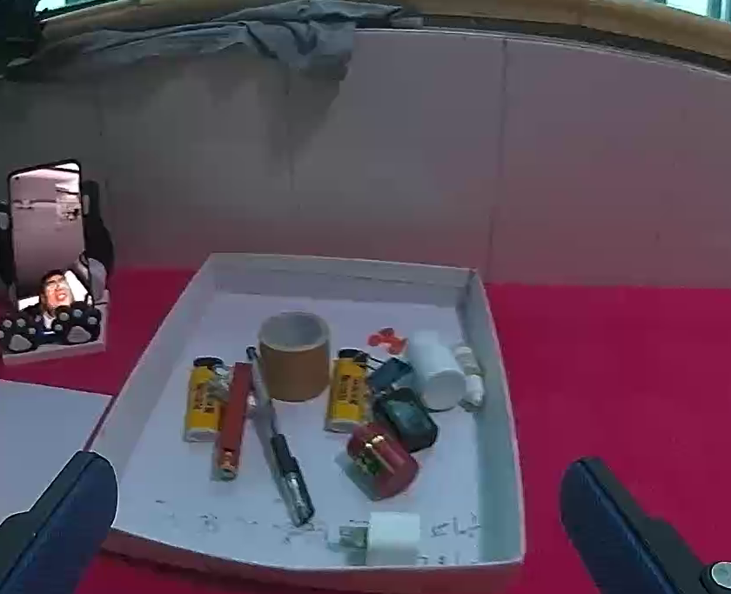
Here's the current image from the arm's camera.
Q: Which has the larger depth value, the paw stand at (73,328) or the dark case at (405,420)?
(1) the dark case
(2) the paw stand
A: 2
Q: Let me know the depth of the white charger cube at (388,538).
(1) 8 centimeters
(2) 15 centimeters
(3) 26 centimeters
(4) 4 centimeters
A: 3
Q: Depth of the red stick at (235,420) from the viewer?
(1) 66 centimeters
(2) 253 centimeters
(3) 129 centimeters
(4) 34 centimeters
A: 4
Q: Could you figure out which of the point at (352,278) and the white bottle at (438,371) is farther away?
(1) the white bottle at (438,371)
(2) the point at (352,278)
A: 2
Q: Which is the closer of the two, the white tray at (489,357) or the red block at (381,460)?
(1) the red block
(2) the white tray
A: 1
